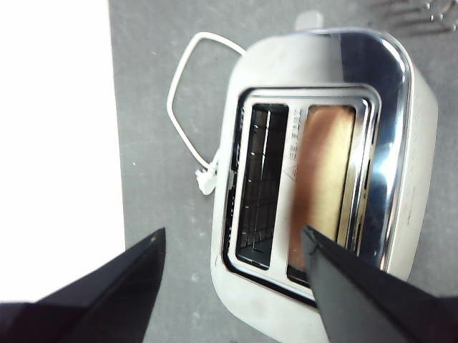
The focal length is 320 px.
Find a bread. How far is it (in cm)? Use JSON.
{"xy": [322, 167], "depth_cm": 24.0}
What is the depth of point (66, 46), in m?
0.620
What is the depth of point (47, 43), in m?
0.591
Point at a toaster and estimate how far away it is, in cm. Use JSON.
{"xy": [247, 306], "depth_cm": 28.4}
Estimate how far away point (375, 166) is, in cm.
21.7
